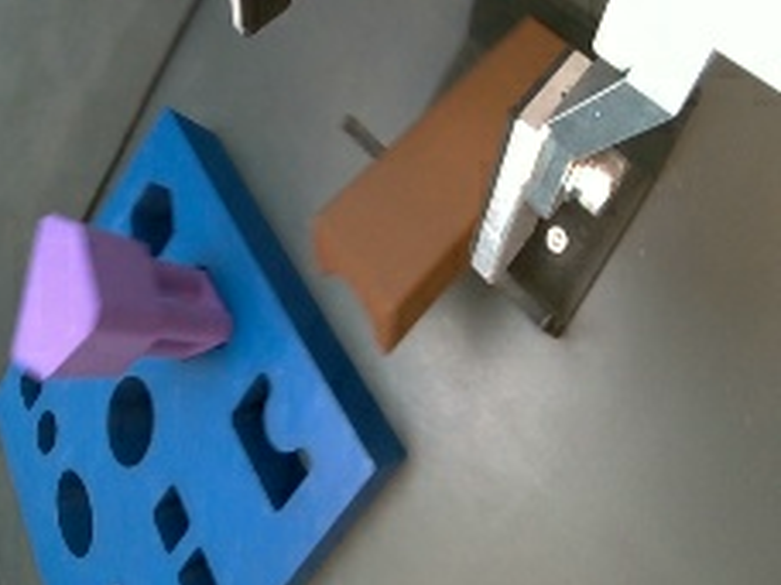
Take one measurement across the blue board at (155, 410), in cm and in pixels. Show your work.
Real size ≈ 24.6 cm
Opposite edges: (18, 493), (320, 312)
Size in the image = √((320 - 18)² + (493 - 312)²) = 352 px
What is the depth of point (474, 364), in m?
0.30
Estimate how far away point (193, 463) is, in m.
0.32
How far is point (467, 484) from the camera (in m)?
0.29
